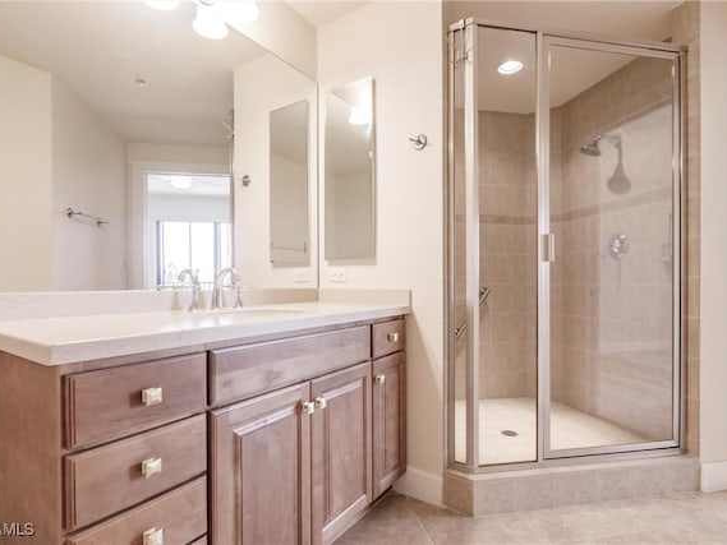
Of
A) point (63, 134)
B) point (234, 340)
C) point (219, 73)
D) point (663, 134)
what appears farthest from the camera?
point (663, 134)

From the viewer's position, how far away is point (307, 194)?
2.27 m

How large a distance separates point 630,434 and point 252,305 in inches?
83.6

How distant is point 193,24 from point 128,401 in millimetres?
1537

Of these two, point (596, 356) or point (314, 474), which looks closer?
point (314, 474)

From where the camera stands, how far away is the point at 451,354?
183 cm

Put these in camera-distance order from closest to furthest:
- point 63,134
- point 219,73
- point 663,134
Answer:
point 63,134 → point 219,73 → point 663,134

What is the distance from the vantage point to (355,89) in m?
2.11

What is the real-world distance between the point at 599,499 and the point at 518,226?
4.76 feet

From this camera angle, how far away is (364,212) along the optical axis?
2075mm

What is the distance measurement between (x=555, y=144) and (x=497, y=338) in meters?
1.15

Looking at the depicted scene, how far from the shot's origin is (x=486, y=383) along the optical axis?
232 cm

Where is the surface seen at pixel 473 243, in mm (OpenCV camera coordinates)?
(488, -131, 1793)

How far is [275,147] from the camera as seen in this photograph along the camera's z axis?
211cm

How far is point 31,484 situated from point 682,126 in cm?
284

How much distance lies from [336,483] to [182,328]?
84 cm

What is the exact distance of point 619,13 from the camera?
2.11 meters

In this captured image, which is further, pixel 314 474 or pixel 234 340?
pixel 314 474

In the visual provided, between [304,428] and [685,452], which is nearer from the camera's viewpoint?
[304,428]

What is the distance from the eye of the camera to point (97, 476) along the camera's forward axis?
765mm

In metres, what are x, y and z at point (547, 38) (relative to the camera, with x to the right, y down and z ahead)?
(0.86, -1.09, 1.89)

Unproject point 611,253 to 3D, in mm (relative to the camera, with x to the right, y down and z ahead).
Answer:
(1504, -117, 2467)

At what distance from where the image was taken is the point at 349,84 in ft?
7.00
